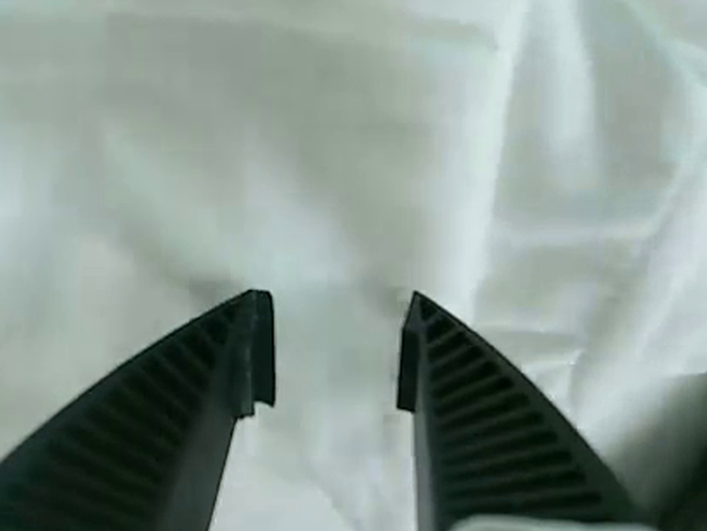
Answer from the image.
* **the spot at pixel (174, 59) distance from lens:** 13.2 cm
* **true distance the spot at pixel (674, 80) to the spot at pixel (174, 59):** 8.7 cm
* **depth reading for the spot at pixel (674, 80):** 13.7 cm
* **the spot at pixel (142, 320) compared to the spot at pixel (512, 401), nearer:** the spot at pixel (512, 401)
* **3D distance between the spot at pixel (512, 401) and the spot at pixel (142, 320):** 7.8 cm
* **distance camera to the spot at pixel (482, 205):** 14.6 cm
